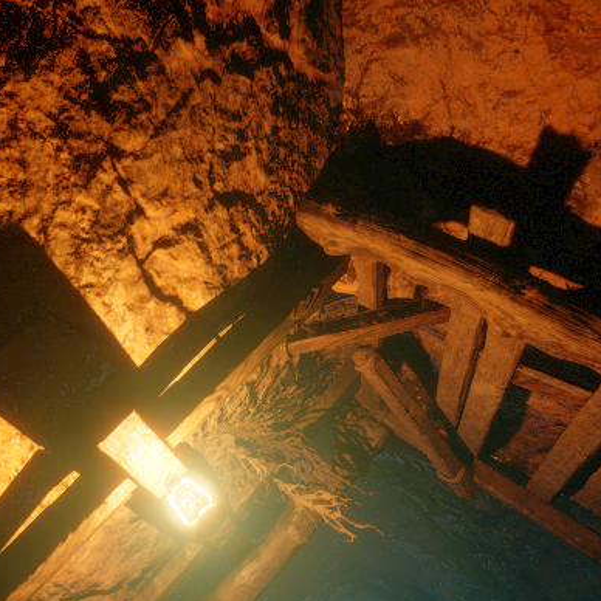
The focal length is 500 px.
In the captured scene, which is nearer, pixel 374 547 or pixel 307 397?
pixel 307 397

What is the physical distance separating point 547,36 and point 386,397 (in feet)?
9.27

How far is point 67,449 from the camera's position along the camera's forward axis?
2941 millimetres

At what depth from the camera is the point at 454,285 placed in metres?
3.13

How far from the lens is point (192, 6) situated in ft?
7.73

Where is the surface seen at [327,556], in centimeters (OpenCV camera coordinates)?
(56, 547, 1014)

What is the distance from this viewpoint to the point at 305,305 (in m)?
3.64

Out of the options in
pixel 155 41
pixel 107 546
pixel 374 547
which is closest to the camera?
pixel 155 41

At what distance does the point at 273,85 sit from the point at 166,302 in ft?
4.69

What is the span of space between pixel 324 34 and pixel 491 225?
4.97 ft

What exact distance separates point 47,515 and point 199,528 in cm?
98

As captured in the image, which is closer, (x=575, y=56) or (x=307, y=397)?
(x=575, y=56)

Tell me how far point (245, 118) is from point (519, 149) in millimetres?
1593

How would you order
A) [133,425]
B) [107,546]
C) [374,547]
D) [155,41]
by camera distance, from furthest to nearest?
[374,547]
[107,546]
[133,425]
[155,41]

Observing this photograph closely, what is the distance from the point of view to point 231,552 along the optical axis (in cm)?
458

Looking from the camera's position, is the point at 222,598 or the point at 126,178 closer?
the point at 126,178

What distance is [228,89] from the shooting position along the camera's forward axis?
2822mm

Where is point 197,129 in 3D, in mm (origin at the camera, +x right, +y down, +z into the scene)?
(-567, -900, 2727)

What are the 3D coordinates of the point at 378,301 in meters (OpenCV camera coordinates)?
(0.58, 0.03, 4.00)

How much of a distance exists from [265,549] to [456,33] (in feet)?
14.7

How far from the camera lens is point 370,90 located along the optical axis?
140 inches

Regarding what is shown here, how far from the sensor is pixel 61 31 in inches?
73.5

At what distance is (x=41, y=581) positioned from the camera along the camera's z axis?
2632mm
